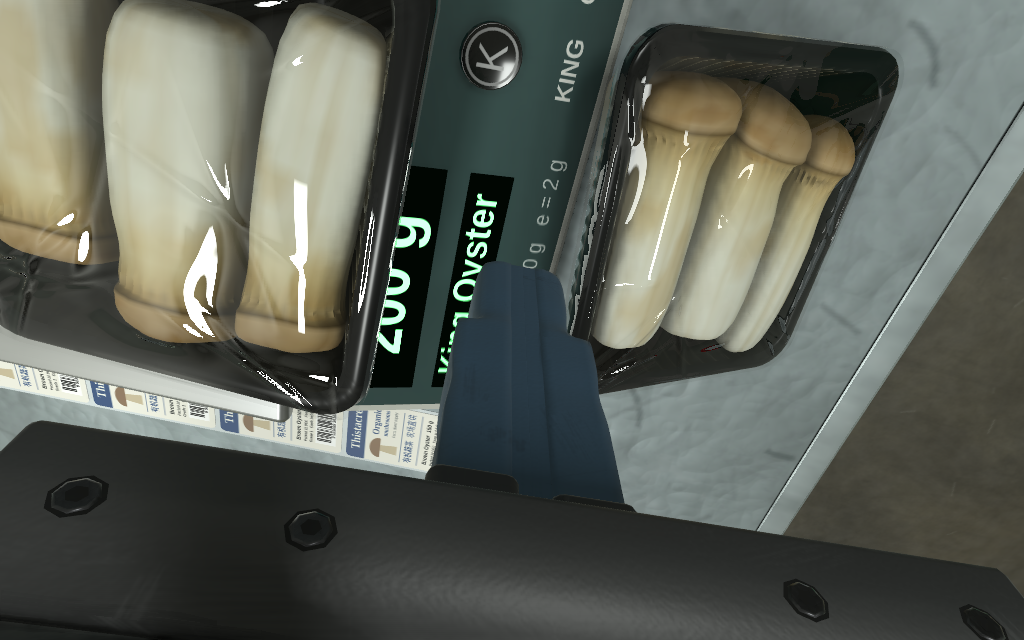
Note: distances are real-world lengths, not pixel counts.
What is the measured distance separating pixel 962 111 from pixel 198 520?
1.012 ft

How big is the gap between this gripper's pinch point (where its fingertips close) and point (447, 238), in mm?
89

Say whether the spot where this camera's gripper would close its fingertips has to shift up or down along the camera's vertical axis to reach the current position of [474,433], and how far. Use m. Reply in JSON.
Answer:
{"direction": "down", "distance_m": 0.022}

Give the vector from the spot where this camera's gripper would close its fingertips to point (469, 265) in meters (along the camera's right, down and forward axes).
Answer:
(-0.017, -0.017, 0.090)

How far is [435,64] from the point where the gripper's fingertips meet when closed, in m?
0.094

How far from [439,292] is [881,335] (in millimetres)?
224

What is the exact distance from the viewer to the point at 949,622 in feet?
0.212

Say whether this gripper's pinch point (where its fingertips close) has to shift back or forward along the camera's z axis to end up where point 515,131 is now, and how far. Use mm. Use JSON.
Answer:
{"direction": "forward", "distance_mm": 65}

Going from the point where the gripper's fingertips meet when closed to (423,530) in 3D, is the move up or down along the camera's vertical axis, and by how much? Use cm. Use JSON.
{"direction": "down", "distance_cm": 2.6}

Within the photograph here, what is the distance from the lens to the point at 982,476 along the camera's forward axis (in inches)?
53.05

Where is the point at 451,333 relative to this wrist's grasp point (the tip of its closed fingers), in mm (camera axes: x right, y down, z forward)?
(-26, 11, 106)

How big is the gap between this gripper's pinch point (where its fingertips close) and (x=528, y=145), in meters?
0.091

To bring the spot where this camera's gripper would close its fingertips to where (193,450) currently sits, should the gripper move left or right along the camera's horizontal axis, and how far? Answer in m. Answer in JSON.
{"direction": "left", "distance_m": 0.033}

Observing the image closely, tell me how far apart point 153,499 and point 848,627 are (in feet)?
0.225

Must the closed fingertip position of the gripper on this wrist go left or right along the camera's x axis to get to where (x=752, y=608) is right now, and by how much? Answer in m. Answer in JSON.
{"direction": "right", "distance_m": 0.024}

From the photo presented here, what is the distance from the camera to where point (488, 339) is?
0.114 metres

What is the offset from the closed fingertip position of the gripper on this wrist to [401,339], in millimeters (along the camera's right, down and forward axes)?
(-46, 13, 100)

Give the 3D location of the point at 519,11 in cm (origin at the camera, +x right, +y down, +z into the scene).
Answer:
(0.2, -9.9, 19.6)

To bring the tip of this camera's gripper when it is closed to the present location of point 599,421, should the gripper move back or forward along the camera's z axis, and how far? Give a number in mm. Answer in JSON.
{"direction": "back", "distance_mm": 51}

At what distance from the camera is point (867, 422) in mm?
1301
